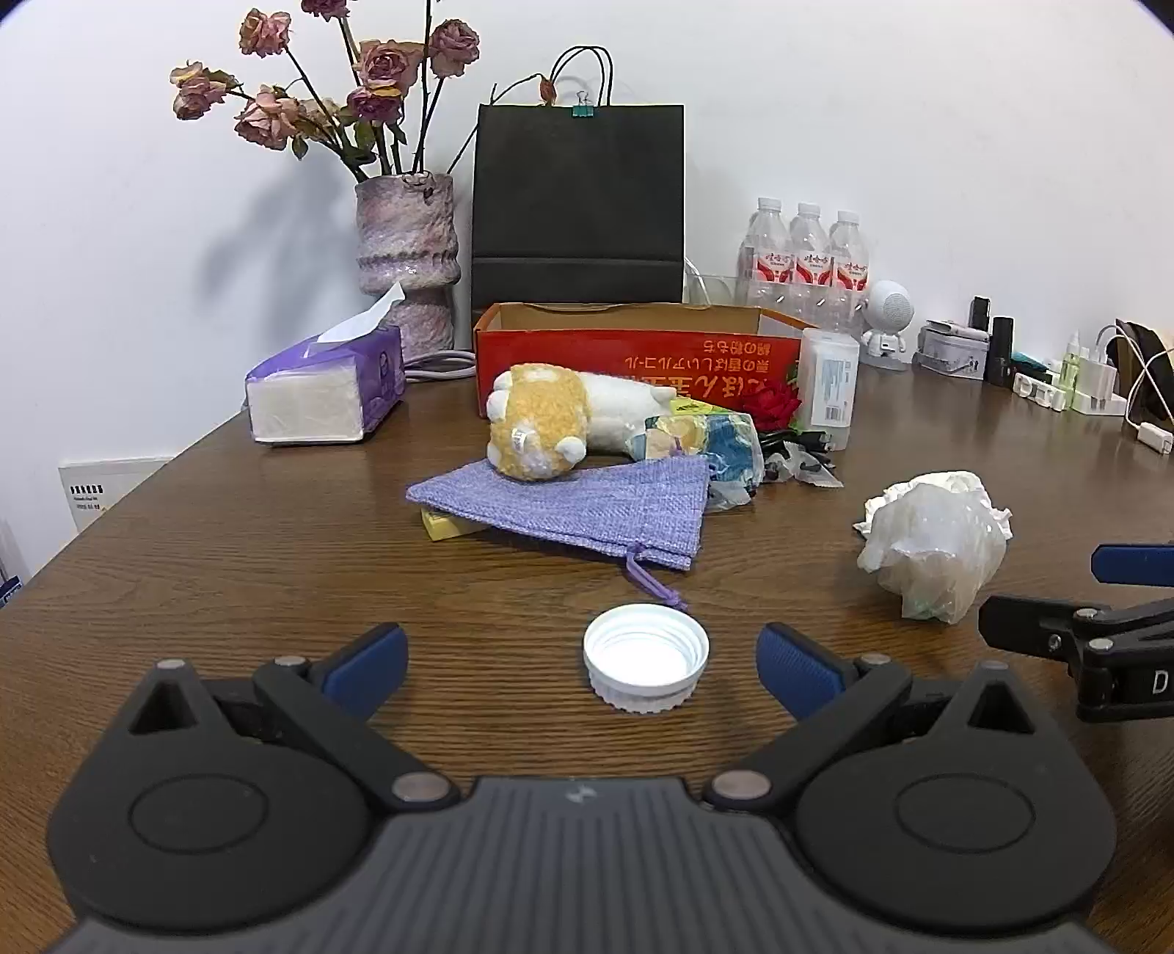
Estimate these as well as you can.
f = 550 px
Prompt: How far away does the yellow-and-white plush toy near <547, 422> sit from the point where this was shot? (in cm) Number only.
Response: 29.2

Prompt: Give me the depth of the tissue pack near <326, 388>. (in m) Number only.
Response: 0.365

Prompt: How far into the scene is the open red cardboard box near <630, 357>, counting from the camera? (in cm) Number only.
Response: 42.0

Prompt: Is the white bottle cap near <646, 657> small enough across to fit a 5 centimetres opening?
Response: Yep

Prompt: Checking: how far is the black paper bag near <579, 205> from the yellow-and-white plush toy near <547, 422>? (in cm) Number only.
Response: 41.7

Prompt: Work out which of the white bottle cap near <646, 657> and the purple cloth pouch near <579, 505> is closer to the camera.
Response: white bottle cap

